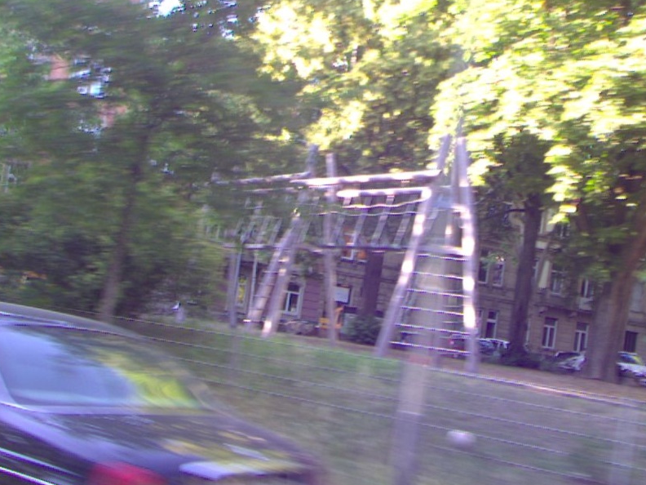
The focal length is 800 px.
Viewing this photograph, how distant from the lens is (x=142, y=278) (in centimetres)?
1230

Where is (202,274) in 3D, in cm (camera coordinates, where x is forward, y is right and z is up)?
(1341, -195, -53)

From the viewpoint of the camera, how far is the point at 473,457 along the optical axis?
8.05 metres

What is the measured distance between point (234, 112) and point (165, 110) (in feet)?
2.53

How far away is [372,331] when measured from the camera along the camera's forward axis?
2642 centimetres

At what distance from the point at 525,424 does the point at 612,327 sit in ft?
48.8

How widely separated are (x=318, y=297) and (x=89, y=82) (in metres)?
44.4

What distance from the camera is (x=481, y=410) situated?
986 centimetres

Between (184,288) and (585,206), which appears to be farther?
(585,206)

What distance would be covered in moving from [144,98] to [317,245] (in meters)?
14.0

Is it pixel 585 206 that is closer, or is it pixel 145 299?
pixel 145 299

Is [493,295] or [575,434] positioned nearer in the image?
[575,434]

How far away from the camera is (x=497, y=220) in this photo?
33.4m

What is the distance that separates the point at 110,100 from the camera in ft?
28.6

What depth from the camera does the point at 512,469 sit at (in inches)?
306

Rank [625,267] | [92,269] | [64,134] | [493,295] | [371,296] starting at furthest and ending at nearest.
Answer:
[493,295], [371,296], [625,267], [92,269], [64,134]

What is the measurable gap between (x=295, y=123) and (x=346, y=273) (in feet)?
143

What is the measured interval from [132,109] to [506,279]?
4908 cm

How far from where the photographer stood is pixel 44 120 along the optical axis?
9.65 meters

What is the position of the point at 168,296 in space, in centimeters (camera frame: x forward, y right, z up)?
(1340, -251, -88)

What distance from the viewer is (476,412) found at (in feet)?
32.1

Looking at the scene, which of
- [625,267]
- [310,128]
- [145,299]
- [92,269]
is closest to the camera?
[310,128]

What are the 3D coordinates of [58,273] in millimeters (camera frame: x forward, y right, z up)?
(12901, -4077, -499)
